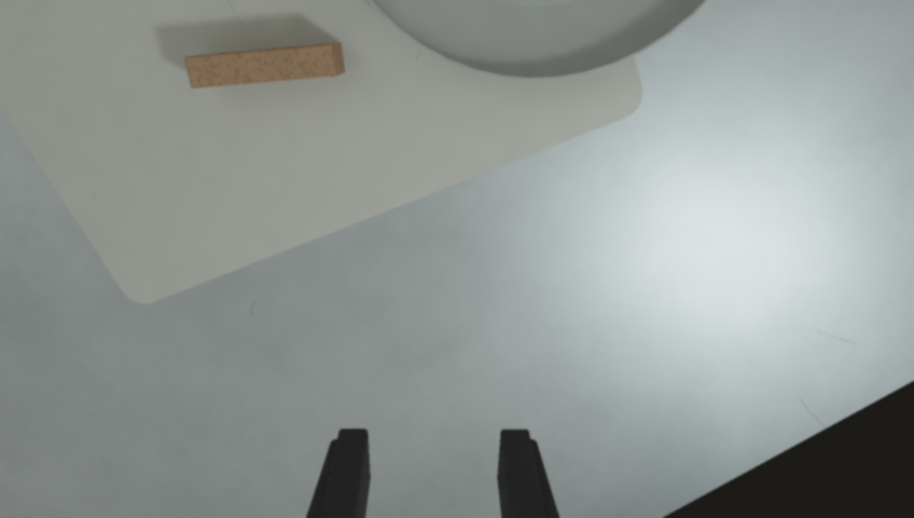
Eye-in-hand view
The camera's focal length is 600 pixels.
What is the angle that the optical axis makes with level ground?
69°
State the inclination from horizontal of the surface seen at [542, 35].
20°
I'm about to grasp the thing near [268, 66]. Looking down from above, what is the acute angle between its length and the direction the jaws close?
6°
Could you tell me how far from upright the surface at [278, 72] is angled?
90°
